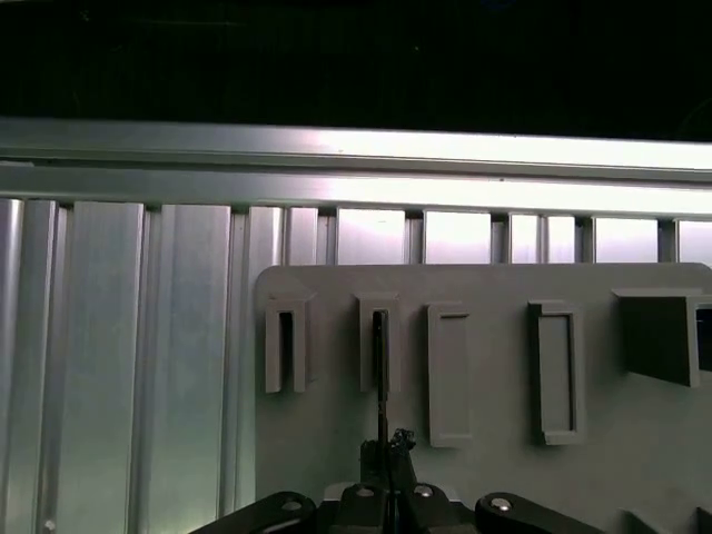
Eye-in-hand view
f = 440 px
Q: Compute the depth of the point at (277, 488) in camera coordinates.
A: 7.4 inches
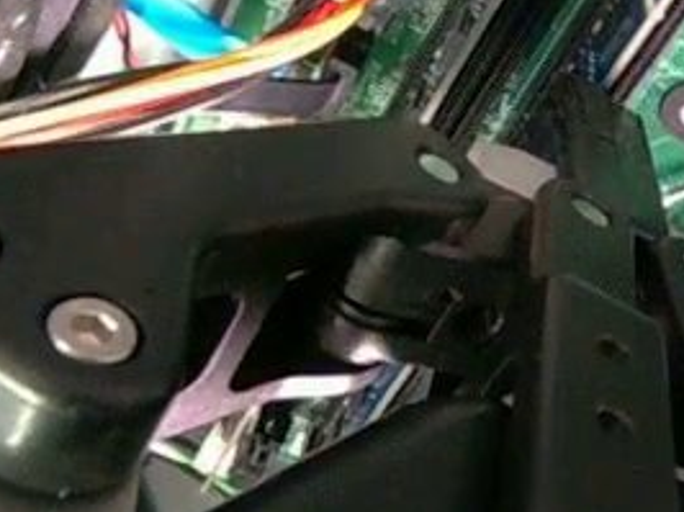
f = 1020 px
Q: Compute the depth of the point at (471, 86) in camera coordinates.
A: 6.9 inches
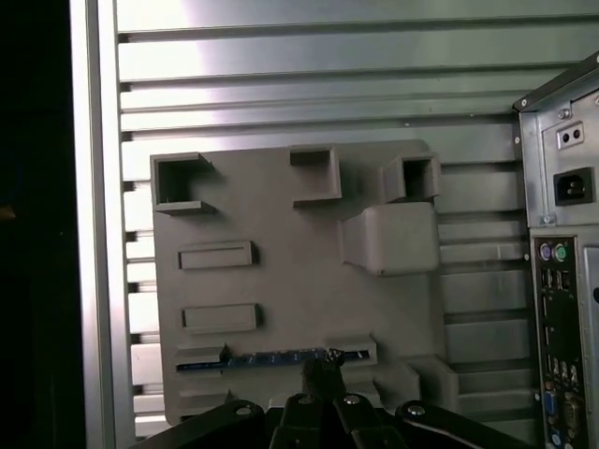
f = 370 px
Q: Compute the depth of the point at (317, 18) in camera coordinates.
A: 11.7 inches
